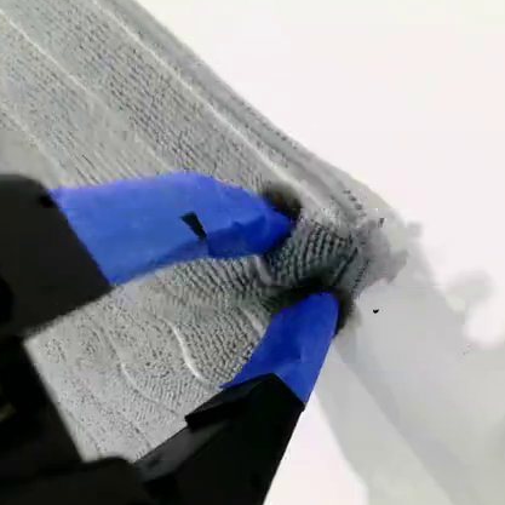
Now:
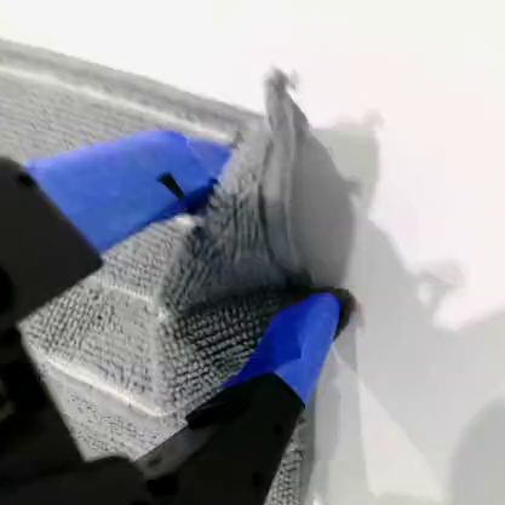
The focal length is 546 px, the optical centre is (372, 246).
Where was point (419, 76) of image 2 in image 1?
out of view
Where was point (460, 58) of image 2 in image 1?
out of view
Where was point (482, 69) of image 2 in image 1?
out of view
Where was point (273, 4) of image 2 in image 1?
out of view
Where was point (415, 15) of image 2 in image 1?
out of view
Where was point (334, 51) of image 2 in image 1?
out of view
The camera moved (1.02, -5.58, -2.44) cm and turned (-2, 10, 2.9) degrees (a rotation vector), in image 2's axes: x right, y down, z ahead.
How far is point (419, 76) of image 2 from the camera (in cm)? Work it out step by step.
Same point in image 1: out of view, so can't triangulate
Depth ≈ 11.7 cm
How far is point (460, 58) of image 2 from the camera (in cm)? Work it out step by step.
Same point in image 1: out of view, so can't triangulate
Depth ≈ 11.4 cm
